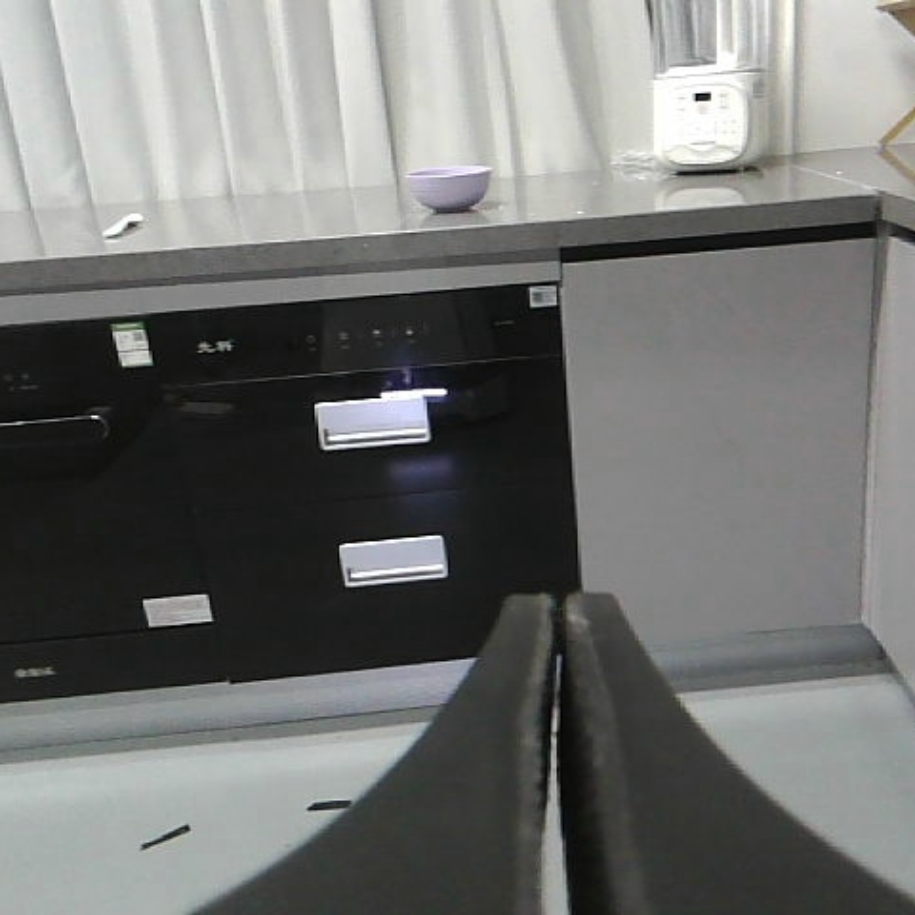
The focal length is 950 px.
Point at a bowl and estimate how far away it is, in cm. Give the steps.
Pixel: (448, 185)
Endpoints: (408, 189), (487, 189)
Size in pixels = 487 - 408 = 79 px
Real size ≈ 11.8 cm
Depth = focal length × real size / size in pixels = 950 × 11.8 / 79 = 141.9 cm
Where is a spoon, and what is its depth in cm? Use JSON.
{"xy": [121, 225], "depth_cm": 149.6}
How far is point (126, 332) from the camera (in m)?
1.35
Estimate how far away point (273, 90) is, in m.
1.85
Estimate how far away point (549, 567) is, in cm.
153.9
